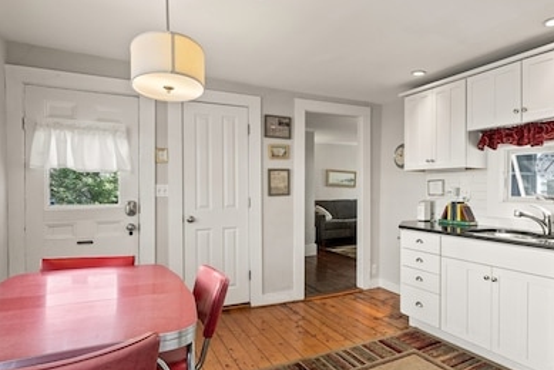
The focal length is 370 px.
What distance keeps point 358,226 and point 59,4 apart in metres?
3.49

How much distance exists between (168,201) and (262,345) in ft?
5.15

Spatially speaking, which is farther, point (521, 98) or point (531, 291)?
point (521, 98)

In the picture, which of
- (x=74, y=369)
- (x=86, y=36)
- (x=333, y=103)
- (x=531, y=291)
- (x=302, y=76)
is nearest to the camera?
(x=74, y=369)

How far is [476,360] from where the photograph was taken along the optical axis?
245 cm

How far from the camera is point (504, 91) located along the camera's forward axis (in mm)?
2645

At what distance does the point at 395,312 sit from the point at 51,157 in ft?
10.9

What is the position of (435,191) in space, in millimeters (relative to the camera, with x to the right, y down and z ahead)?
(1686, 68, 3697)

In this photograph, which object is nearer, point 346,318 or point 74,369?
point 74,369

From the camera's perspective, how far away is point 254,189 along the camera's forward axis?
157 inches

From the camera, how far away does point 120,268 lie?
2.29 metres

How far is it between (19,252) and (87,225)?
481mm

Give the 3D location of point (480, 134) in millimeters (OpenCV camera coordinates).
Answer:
(1812, -450, 3046)

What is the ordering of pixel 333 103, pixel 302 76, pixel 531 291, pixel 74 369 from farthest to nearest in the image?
1. pixel 333 103
2. pixel 302 76
3. pixel 531 291
4. pixel 74 369

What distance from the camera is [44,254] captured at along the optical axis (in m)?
3.31

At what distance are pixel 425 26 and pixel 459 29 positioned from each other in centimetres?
25

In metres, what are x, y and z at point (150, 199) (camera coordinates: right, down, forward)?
(-1.09, 0.14, 3.57)

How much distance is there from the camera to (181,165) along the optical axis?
12.2ft

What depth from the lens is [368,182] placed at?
4.45 m

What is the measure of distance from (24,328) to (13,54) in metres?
2.68

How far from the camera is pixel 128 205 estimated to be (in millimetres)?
3519

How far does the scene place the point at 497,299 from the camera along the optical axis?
2.33 metres

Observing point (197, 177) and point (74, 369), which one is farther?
point (197, 177)
